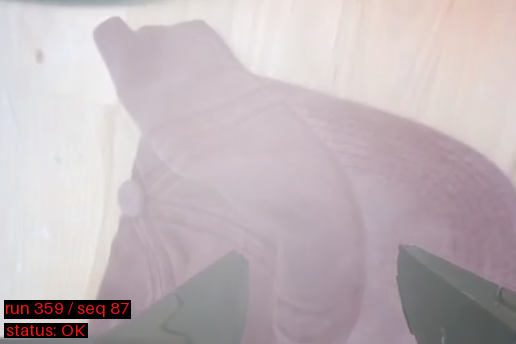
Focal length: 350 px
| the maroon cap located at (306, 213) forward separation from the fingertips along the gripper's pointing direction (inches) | 2.2 |
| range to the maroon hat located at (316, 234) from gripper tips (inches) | 2.3 |
